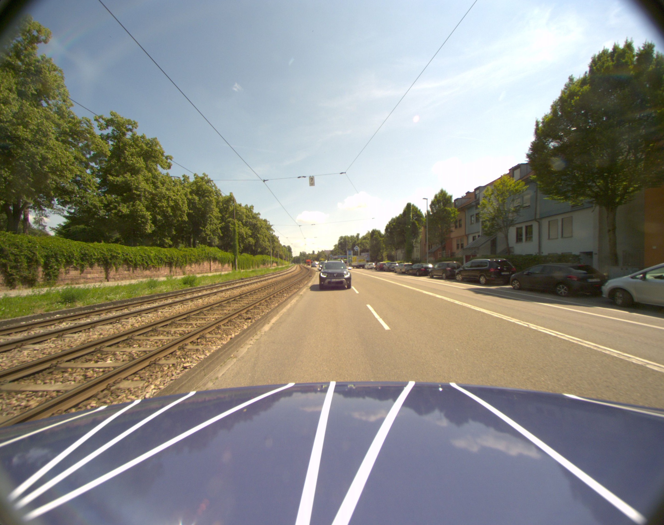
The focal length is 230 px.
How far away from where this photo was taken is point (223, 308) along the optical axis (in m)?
8.90

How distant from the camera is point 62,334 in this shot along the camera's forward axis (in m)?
5.75

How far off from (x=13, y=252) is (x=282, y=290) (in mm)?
13167

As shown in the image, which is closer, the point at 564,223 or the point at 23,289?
the point at 23,289

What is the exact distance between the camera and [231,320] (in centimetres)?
639

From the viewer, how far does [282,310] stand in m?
7.94

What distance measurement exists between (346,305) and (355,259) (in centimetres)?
5589

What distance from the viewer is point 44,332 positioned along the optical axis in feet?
19.5

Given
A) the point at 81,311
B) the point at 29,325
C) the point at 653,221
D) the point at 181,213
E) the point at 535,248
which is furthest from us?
the point at 181,213

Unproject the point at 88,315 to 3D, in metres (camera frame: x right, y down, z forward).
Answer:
(-8.03, 1.64, 7.65)

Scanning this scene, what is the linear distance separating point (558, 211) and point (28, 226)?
177 ft

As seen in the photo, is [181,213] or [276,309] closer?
[276,309]

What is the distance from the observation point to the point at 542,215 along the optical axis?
19565 millimetres

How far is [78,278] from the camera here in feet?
48.3

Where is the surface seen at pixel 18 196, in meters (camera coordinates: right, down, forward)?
(-21.09, -4.59, 15.60)

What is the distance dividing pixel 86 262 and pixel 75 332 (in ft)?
44.0

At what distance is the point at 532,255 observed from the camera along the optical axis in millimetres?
18891

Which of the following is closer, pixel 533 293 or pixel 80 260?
pixel 533 293

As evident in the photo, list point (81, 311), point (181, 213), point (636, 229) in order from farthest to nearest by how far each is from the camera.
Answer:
point (181, 213), point (636, 229), point (81, 311)

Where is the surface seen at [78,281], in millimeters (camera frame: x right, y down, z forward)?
(-16125, 1059, 14739)

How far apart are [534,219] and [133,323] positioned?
27705mm

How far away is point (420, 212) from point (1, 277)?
44.4 metres

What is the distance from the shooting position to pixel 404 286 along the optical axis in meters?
14.8
